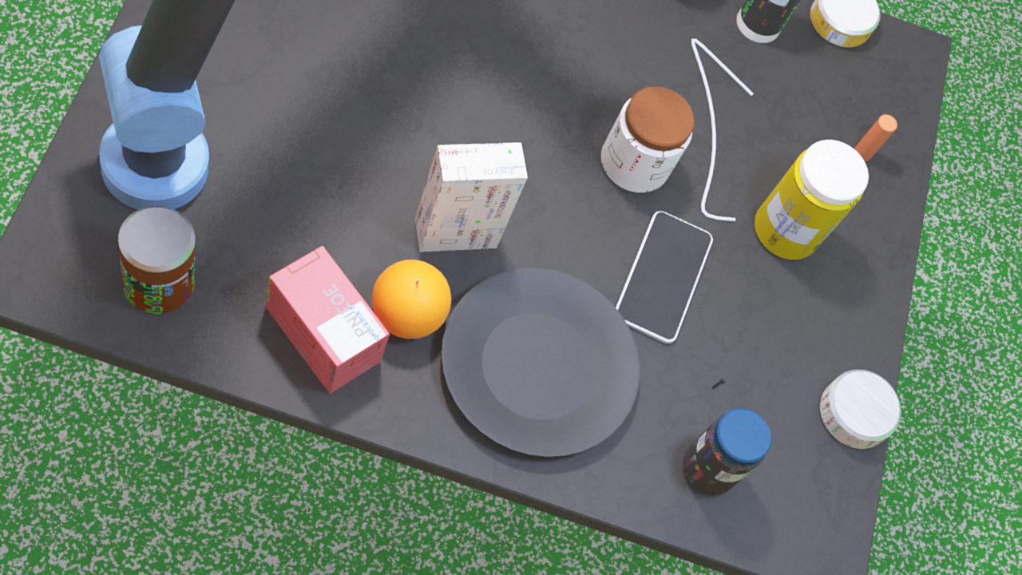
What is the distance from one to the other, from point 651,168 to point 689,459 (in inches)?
13.31

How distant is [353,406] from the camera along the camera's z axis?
148.3 cm

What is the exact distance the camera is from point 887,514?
7.967 feet

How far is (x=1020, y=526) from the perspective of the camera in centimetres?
247.2

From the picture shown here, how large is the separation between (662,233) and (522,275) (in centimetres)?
18.6

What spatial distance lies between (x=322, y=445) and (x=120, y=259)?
35.86 inches

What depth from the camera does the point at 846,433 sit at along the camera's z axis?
155.8cm

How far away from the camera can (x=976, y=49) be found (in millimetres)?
2923

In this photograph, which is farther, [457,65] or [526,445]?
[457,65]

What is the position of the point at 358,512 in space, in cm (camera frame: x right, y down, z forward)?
(-24.3, 35.7, 223.8)

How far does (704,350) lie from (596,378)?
0.14 metres

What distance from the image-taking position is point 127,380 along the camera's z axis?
2.25 meters

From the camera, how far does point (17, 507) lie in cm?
213.3

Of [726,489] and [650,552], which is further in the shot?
[650,552]

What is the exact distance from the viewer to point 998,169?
2800 mm

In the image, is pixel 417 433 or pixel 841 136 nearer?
pixel 417 433

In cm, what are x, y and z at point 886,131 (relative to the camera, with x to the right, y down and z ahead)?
(45.1, -18.7, 169.4)
